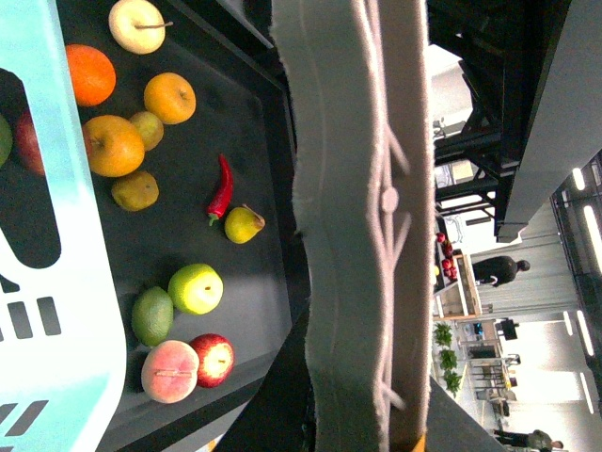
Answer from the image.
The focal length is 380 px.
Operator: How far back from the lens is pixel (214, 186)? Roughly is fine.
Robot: About 75 cm.
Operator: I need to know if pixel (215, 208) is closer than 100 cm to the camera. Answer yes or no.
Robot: Yes.
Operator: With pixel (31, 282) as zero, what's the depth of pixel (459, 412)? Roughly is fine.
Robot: I'd say -15 cm.
